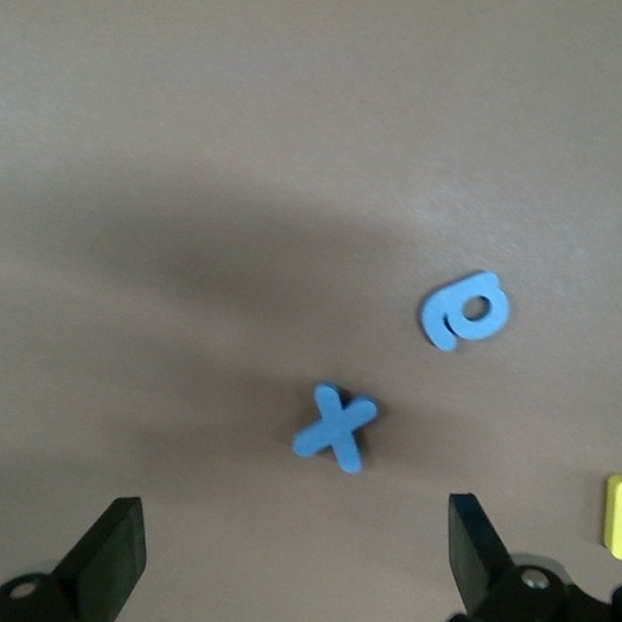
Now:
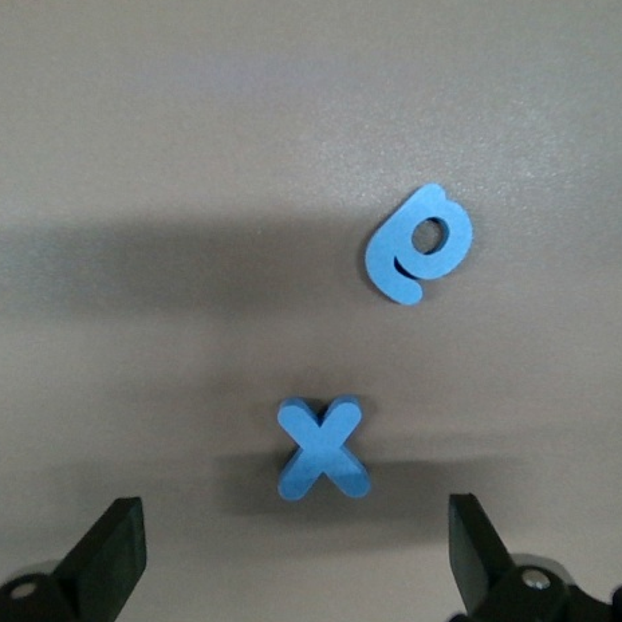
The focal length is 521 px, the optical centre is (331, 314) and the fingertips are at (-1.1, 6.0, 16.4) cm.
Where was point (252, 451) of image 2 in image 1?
[285, 408]
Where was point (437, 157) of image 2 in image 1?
[503, 255]
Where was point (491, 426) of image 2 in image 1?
[462, 460]
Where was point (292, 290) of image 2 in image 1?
[362, 306]
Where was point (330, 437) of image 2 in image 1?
[346, 420]
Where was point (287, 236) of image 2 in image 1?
[372, 267]
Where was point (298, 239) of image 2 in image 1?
[379, 272]
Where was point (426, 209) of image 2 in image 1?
[481, 289]
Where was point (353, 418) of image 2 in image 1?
[368, 414]
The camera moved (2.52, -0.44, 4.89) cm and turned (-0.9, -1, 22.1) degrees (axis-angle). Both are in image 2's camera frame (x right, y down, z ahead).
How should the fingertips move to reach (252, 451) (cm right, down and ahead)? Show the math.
Match in image 1: (285, 408)
Lens distortion: small
Without the rotation = (285, 408) rotated by (0.9, 1, -22.1) degrees = (331, 408)
Shift in x = 331 - 252 = 79 px
Pixels from centre = 331 - 331 = 0 px
Depth = (focal length * move right - pixels from centre * move ahead) / shift = (521 * 2.52 - 0 * 4.89) / 79 = (1312.92 - 0) / 79 = 1312.92 / 79 = 16.6 cm
Right of the camera = (x - centre x) * depth / focal length = (252 - 331) * 16.6 / 521 = -2.5 cm
Down from the camera = (y - centre y) * depth / focal length = (451 - 314) * 16.6 / 521 = 4.4 cm
From the fingertips = (right, down, depth) - fingertips = (-2.5, 4.4, 16.6) - (-1.1, 6.0, 16.4) = (-1.4, -1.6, 0.2) cm
Between the fingers? maybe
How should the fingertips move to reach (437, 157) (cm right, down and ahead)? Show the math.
Match in image 1: (503, 255)
Lens distortion: small
Without the rotation = (503, 255) rotated by (0.9, 1, -22.1) degrees = (477, 184)
Shift in x = 477 - 437 = 40 px
Pixels from centre = 477 - 331 = 146 px
Depth = (focal length * move right - pixels from centre * move ahead) / shift = (521 * 2.52 - 146 * 4.89) / 40 = (1312.92 - 713.94) / 40 = 598.98 / 40 = 15.0 cm
Right of the camera = (x - centre x) * depth / focal length = (437 - 331) * 15.0 / 521 = 3.1 cm
Down from the camera = (y - centre y) * depth / focal length = (157 - 314) * 15.0 / 521 = -4.5 cm
From the fingertips = (right, down, depth) - fingertips = (3.1, -4.5, 15.0) - (-1.1, 6.0, 16.4) = (4.2, -10.5, -1.4) cm
Between the fingers? no
